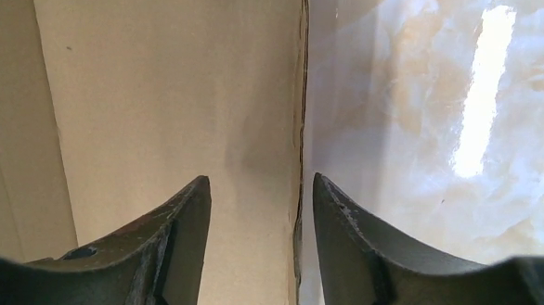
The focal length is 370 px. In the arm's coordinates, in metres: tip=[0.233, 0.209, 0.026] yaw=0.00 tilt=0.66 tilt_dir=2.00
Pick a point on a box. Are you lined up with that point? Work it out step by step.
Box: at (139, 57)
Going straight down, the gripper lands at: (272, 169)
Gap right in the picture ≈ -0.062 m
Gap up in the picture ≈ 0.048 m
Picture right, in the arm's axes = (cos(yaw), sin(yaw)) = (cos(0.00), sin(0.00)) = (1.000, 0.000)
Picture up, in the arm's axes = (-sin(yaw), cos(yaw)) = (0.000, 1.000)
Move = gap right * picture right + gap up * picture up = -0.062 * (1.000, 0.000) + 0.048 * (0.000, 1.000) = (-0.062, 0.048) m
Goal = tip + move = (0.233, 0.209) + (-0.062, 0.048) = (0.171, 0.257) m
Distance to move = sqrt((-0.062)^2 + 0.048^2) = 0.078 m
Lined up (within 0.02 m)? 0.078 >= 0.02, so no
